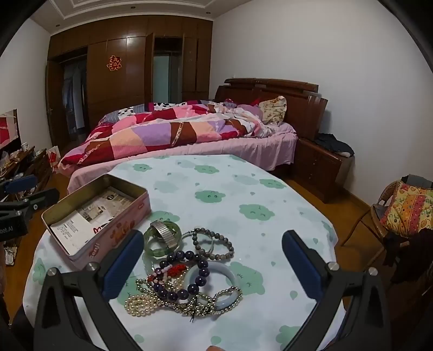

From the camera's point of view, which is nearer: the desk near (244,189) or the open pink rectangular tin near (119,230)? The open pink rectangular tin.
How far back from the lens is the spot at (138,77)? About 2.54 meters.
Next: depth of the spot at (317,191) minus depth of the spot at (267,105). About -0.31 meters.
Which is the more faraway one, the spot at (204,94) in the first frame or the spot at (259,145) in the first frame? The spot at (204,94) in the first frame.
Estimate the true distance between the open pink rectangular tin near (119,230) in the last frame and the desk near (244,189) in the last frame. About 0.28 meters.
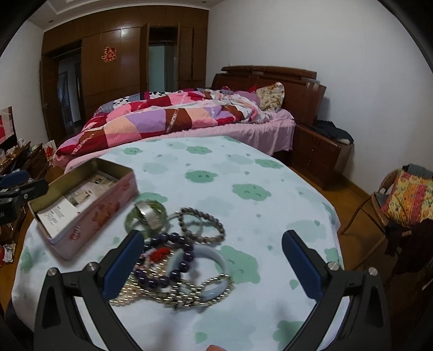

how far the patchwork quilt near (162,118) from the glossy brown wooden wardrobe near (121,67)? About 2.61 meters.
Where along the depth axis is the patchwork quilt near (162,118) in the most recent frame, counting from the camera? About 0.96 meters.
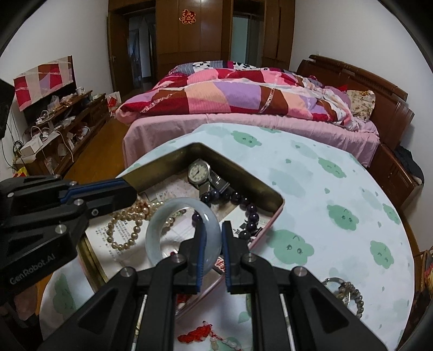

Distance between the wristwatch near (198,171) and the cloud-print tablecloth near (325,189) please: About 0.21 meters.
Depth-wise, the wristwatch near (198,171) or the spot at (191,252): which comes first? The spot at (191,252).
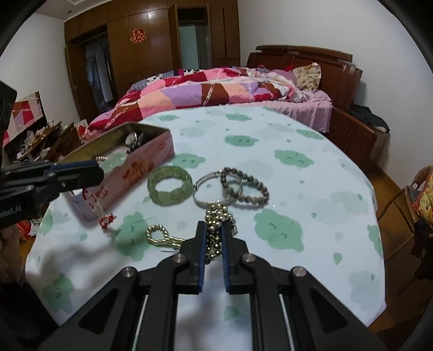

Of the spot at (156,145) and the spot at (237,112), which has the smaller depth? The spot at (156,145).
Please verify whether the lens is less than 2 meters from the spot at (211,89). Yes.
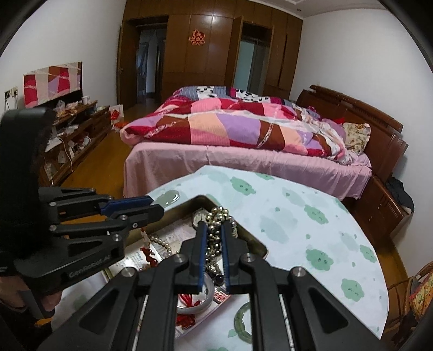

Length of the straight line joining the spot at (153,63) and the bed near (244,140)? About 4.57 meters.
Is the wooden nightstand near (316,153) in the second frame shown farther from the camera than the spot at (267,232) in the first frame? Yes.
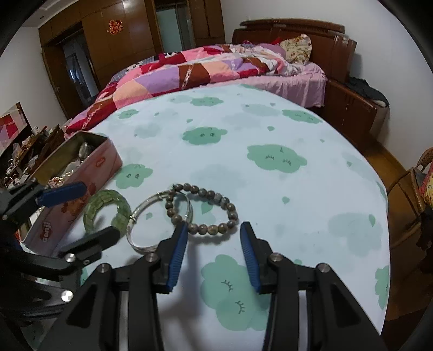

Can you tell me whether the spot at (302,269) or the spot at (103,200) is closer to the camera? The spot at (302,269).
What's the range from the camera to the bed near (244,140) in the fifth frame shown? About 0.88 meters.
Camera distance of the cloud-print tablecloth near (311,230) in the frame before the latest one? About 0.30 meters.
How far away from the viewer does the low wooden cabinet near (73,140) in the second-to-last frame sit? About 1.27 meters.
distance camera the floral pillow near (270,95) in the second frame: About 1.52 meters.
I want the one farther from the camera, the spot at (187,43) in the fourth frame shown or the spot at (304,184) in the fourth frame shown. The spot at (187,43) in the fourth frame shown.
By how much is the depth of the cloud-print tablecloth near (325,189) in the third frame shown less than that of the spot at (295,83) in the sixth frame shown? 0.68 meters.
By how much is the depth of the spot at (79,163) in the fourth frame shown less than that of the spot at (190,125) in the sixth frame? 0.14 meters.
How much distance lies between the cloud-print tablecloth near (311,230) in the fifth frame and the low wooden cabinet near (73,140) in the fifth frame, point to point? About 2.02 meters.
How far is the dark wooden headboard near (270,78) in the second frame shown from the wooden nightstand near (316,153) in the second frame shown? About 1.12 meters.
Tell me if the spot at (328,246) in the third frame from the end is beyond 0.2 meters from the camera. No.
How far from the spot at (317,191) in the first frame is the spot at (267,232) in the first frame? About 1.42 meters.
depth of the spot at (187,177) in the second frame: About 0.34 meters.
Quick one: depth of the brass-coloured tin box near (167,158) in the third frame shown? About 0.21 meters.
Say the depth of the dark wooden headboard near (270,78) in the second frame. About 1.65 meters.
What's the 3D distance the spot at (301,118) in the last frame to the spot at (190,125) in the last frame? About 0.18 meters.
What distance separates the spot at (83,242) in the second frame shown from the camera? About 0.18 meters.
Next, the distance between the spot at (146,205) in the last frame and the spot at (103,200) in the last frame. About 0.06 meters.
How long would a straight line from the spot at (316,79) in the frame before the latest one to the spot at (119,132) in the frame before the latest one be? About 3.34 meters.
